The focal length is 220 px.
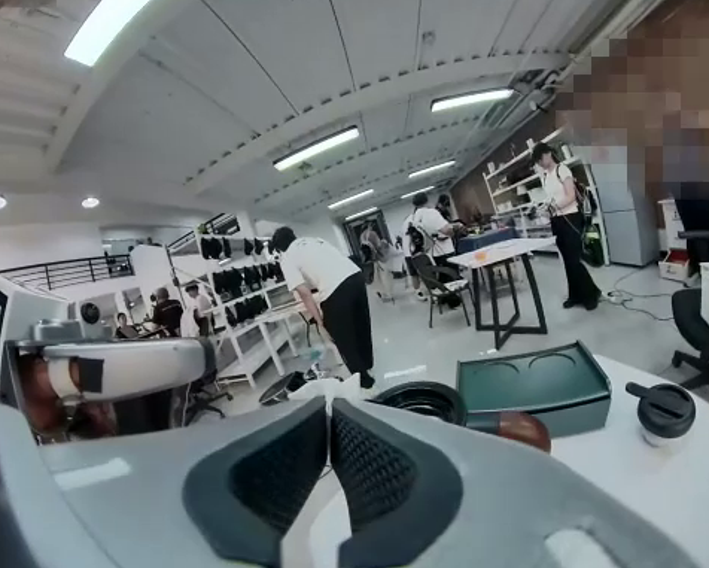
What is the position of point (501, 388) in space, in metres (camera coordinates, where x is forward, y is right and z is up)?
(0.322, 0.244, -0.168)

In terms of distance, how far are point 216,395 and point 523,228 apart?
5233 millimetres

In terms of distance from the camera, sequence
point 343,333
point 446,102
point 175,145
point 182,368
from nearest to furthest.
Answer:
point 182,368, point 343,333, point 175,145, point 446,102

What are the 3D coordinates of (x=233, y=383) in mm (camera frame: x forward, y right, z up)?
(2495, -1540, -1294)

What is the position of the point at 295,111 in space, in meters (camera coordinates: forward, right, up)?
(2.184, -0.633, 2.009)

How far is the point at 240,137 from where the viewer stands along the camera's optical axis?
2.258 m

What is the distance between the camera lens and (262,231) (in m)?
4.835

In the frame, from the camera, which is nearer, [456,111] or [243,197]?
[456,111]

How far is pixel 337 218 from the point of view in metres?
5.180

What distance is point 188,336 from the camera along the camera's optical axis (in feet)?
6.549

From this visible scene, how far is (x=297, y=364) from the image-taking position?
2616mm

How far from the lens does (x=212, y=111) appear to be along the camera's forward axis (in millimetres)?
1646

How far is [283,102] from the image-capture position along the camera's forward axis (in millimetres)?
1966

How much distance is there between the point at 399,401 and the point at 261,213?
5049mm

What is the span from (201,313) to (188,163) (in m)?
1.958

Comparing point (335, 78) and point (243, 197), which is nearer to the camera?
point (335, 78)

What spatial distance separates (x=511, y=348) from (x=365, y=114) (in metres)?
3.174

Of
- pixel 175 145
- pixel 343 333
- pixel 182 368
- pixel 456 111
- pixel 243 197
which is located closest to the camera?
pixel 182 368

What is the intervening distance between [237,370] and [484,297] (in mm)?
3299

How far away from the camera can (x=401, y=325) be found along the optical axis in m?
2.867

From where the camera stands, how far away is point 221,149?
7.564 feet

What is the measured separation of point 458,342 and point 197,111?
3343mm

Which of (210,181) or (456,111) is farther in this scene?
(456,111)
